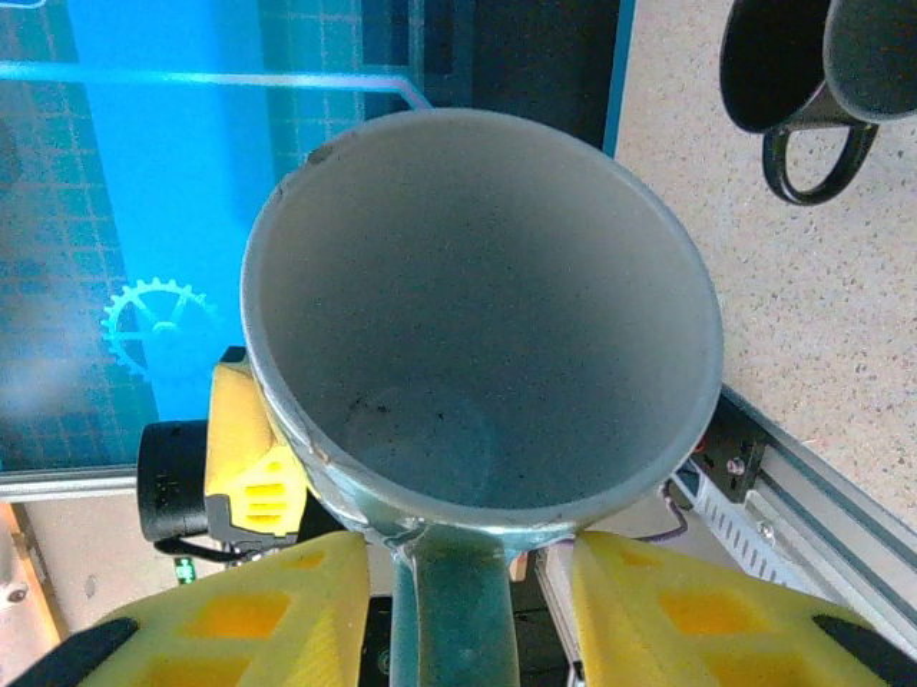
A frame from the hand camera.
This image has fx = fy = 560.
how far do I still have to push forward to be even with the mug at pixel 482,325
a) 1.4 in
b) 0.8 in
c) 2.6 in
c)
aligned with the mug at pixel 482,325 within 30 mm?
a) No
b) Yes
b)
